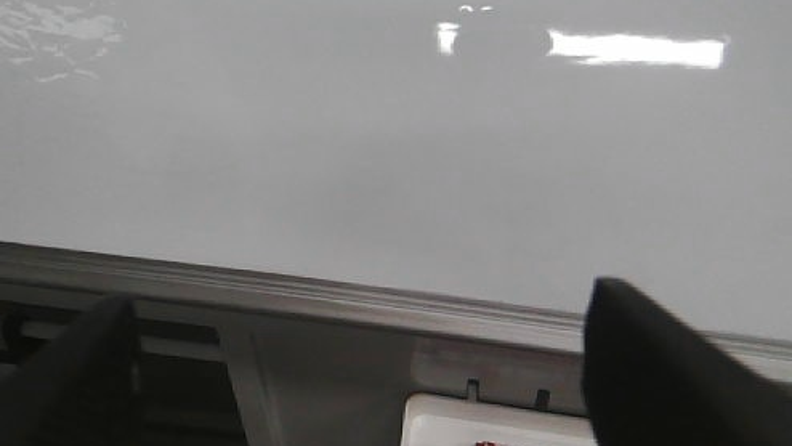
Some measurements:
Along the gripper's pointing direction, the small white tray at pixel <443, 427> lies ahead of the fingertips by 28 cm.
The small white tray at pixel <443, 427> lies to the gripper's right.
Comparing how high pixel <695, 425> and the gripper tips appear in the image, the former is lower.
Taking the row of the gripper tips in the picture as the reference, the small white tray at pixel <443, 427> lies below it.
